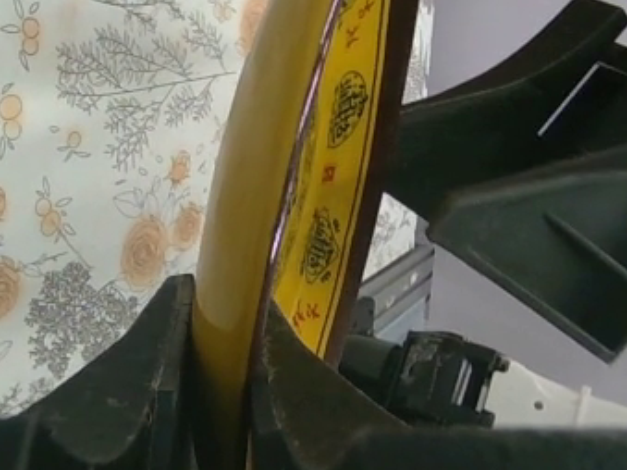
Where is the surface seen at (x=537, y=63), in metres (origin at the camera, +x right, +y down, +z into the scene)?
(0.077, -0.059, 0.259)

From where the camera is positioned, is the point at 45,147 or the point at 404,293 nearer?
the point at 45,147

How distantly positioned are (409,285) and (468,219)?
671 millimetres

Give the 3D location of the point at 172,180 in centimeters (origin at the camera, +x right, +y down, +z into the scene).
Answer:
(-8.3, -3.2, 41.9)

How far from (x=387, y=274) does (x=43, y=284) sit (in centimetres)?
49.6

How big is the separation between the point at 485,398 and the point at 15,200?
402 millimetres

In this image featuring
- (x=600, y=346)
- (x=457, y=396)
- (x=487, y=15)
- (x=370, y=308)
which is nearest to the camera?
(x=600, y=346)

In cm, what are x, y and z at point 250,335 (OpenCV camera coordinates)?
(-0.9, 1.5, 10.8)

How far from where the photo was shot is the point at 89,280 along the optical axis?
1.207ft

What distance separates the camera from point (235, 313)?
108 millimetres

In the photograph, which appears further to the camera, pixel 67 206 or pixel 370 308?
pixel 370 308

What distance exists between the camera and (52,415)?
0.252ft

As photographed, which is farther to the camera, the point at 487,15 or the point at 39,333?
the point at 487,15

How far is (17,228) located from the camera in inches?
12.50

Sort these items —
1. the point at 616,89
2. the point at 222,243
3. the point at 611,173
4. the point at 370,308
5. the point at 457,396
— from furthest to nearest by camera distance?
the point at 370,308 > the point at 457,396 > the point at 616,89 > the point at 611,173 > the point at 222,243

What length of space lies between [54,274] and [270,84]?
0.270 meters

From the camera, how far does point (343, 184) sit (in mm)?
219

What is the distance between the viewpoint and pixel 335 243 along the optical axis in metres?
0.221

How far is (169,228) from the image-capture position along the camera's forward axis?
423 mm

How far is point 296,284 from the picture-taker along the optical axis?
0.207 meters

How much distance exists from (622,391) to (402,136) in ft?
2.371

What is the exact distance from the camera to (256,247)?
0.348ft

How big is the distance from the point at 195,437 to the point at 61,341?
262mm
